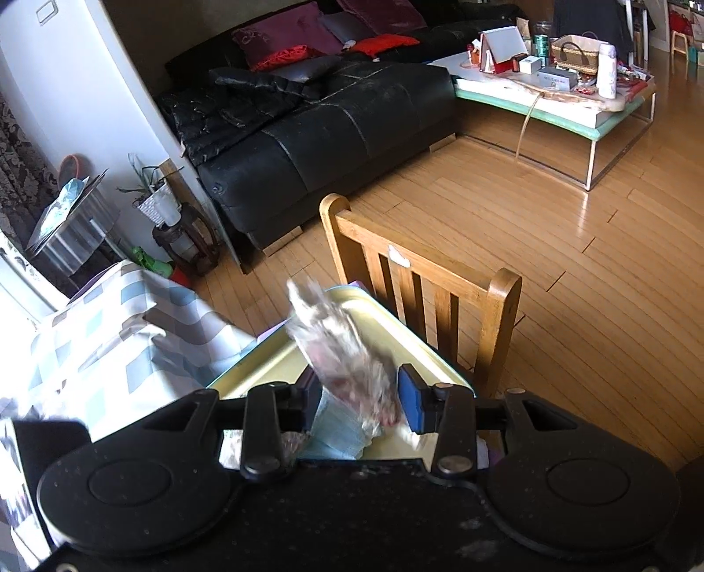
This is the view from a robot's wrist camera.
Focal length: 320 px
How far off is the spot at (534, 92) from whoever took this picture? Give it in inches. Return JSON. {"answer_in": 31}
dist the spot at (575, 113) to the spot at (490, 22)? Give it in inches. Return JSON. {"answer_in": 71}
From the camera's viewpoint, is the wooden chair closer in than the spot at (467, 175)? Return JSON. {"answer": true}
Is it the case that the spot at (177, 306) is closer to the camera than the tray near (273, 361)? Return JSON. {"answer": false}
